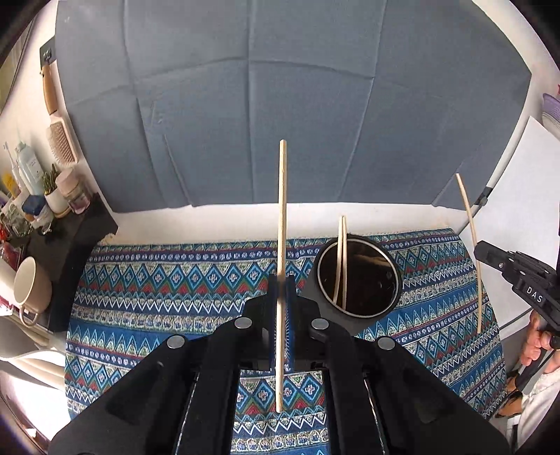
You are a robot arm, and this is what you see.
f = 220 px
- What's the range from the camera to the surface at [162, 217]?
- The depth is 0.478 m.
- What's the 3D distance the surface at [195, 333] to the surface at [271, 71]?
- Around 0.428 m.
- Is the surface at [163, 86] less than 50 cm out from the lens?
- Yep.
